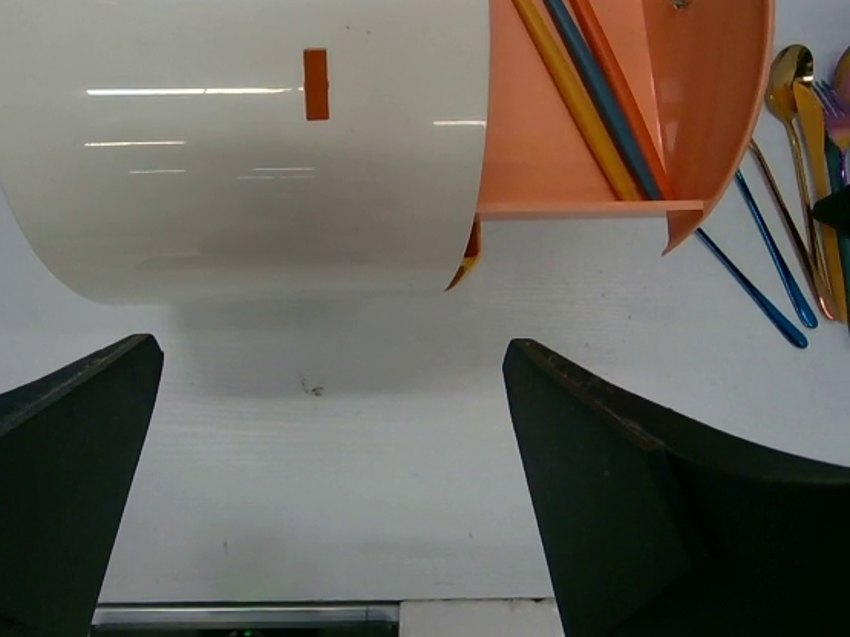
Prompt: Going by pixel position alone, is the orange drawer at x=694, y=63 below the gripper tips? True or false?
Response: false

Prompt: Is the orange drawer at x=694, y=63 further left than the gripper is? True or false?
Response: false

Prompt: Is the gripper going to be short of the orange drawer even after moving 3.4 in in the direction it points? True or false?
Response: true

